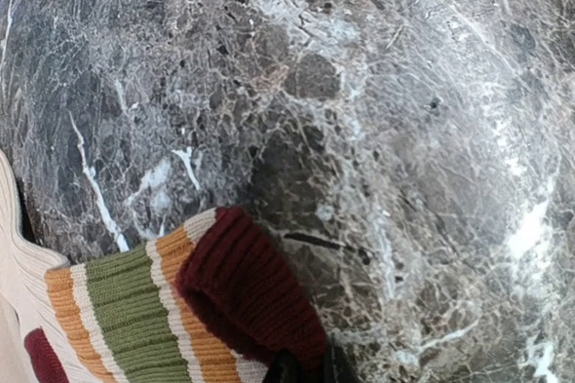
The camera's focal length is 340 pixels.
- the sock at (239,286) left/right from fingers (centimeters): left 2
